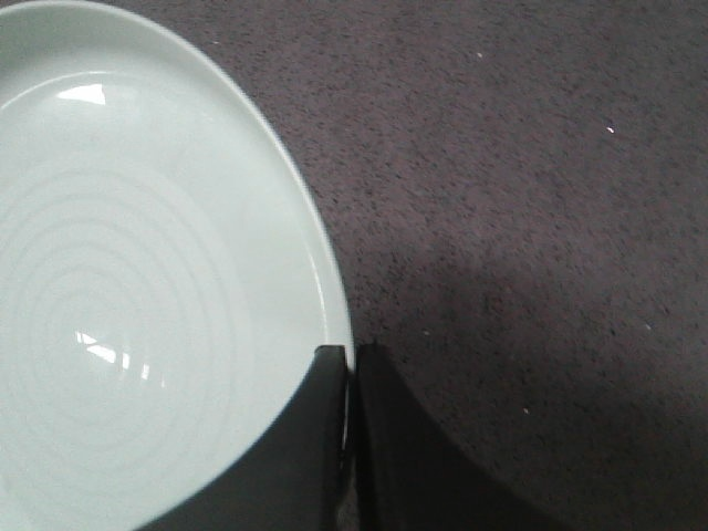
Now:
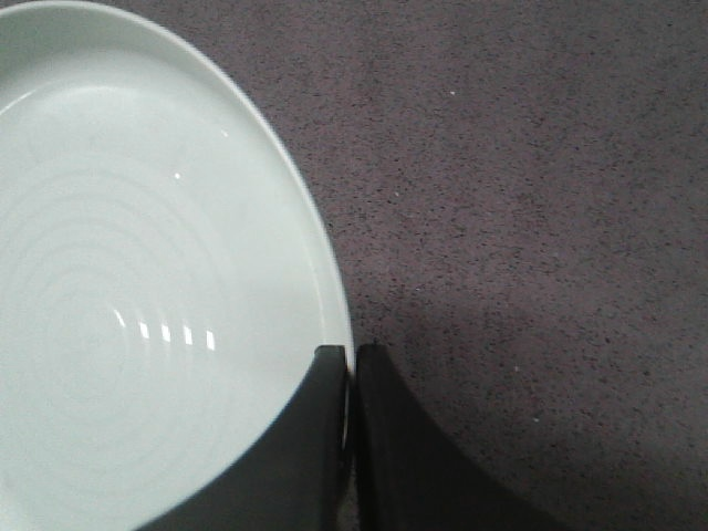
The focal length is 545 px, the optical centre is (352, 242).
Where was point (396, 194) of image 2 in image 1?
[407, 168]
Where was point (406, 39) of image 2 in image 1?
out of view
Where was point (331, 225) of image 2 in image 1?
[336, 200]
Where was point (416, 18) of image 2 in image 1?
out of view
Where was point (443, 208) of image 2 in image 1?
[454, 186]
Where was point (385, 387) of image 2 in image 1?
on the gripper
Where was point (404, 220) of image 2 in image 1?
[412, 198]
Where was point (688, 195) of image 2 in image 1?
out of view
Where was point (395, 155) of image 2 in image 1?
[410, 125]
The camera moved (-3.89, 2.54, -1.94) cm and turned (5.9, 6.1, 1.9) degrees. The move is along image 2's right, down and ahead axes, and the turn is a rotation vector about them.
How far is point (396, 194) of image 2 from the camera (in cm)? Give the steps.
Same point in image 1: (407, 168)
Lens distortion: small
Without the rotation = (407, 168) rotated by (-5.9, -6.1, -1.9) degrees = (347, 224)
Disparity in x = 347 − 396 = -49 px
Pixels from centre = 347 − 352 = -5 px
Depth = (focal length × move right − pixels from centre × move ahead) / disparity = (545 × (-3.89) − (-5) × (-1.94)) / (-49) = (-2120.05 − 9.7) / (-49) = -2129.75 / (-49) = 43.5 cm
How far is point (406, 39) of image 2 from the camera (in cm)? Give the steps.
Same point in image 1: out of view, so can't triangulate
Estimated depth ≈ 52.7 cm
